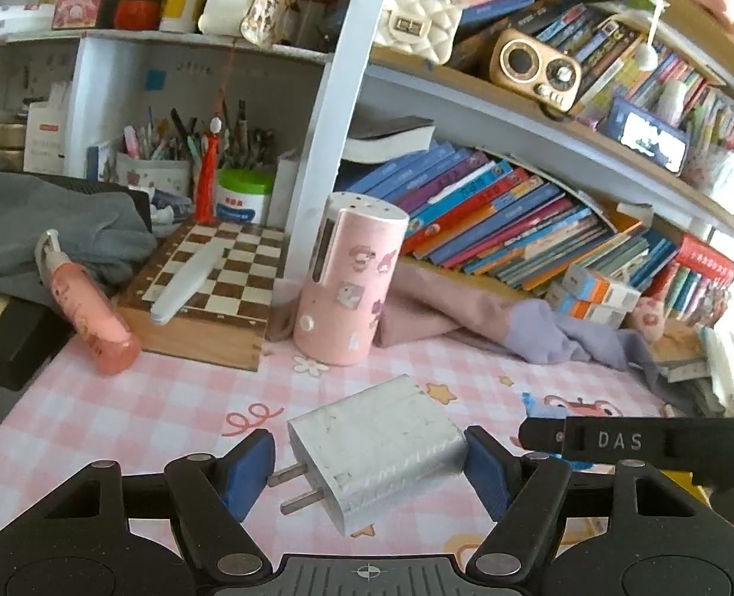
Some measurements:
Query: Straight-line distance, the silver-white charger at (378, 444) to the pink checked desk mat at (163, 400)? Measure in millimeters. A rough figure will do.
Result: around 274 millimeters
Query: The silver-white charger at (378, 444) or the pink checked desk mat at (163, 400), which one's closer?
Result: the silver-white charger
Query: Looking from the camera, how much further away is pixel (393, 111) than pixel (207, 250)? Measure in millimeters. A rough figure will do.
Result: around 256 millimeters
Query: I'd like the distance from the camera to pixel (114, 17). Measure in millimeters. A rough figure will do.
Result: around 479 millimeters
